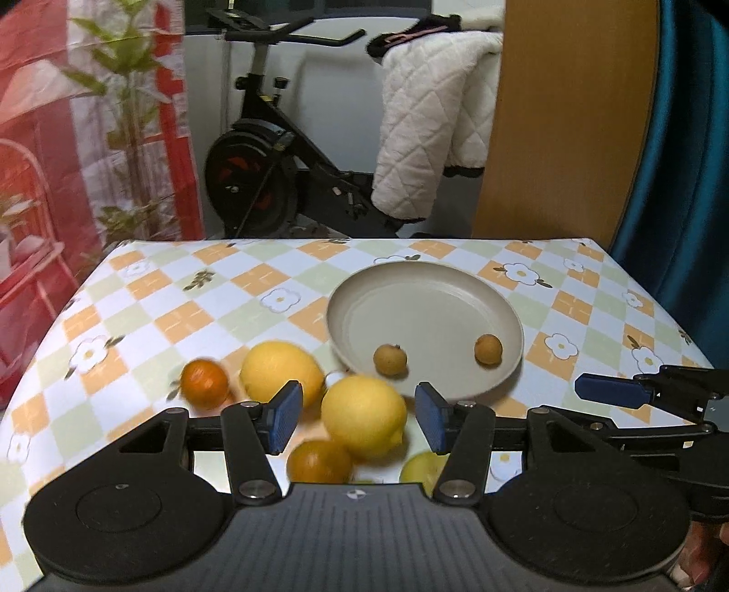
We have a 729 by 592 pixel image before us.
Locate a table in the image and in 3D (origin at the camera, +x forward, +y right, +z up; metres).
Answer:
(150, 291), at (0.383, -0.269, 0.023)

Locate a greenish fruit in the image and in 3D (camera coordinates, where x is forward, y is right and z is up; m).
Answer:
(422,467), at (0.193, 0.040, -0.099)

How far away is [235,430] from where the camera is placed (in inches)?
3.41

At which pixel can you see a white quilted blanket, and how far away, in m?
(432, 118), 0.676 m

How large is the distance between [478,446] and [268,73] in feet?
5.115

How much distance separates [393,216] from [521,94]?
448 millimetres

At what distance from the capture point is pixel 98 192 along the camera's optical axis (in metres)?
0.663

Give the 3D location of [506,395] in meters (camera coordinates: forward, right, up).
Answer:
(0.281, 0.135, -0.079)

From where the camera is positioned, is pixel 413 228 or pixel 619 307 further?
pixel 413 228

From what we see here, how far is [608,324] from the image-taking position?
1.174ft

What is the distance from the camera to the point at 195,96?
1.123 metres

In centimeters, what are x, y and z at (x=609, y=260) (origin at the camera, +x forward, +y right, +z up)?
(50.0, 46.8, 9.0)

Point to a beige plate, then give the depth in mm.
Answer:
(423, 285), 392 mm

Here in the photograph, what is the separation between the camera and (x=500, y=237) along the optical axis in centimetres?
68.1

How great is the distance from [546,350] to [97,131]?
1027 mm

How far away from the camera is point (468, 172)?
2.587 ft

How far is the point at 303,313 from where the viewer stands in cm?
36.2

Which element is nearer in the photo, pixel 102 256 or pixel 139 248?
pixel 139 248

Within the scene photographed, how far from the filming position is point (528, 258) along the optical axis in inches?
18.64

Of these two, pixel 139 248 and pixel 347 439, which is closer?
pixel 347 439

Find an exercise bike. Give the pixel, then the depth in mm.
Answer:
(274, 150), 1059 mm

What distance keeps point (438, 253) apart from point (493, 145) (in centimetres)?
30.0

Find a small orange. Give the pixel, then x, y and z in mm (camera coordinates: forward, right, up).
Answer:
(205, 382), at (242, -118, -57)
